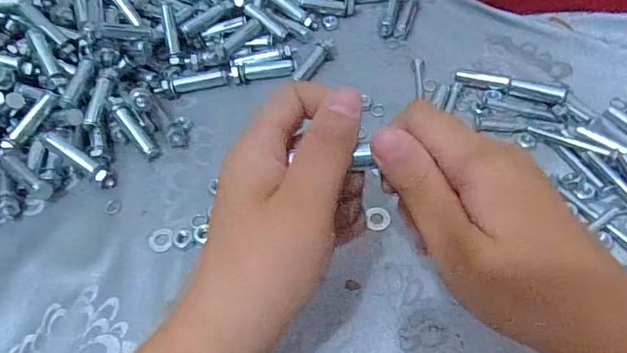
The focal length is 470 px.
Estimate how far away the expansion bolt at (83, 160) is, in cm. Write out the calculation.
Edge pixels: (42, 134), (115, 185)
Actual size: about 6.1 cm
Size in pixels = sqrt((115 - 42)^2 + (185 - 134)^2) = 89 px
Distance from the camera = focal length * actual size / size in pixels = 470 * 6.1 / 89 = 32.2 cm
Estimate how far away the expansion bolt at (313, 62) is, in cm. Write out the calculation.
Edge pixels: (293, 79), (333, 42)
Actual size: about 4.5 cm
Size in pixels = sqrt((333 - 293)^2 + (79 - 42)^2) = 54 px
Distance from the camera = focal length * actual size / size in pixels = 470 * 4.5 / 54 = 39.2 cm
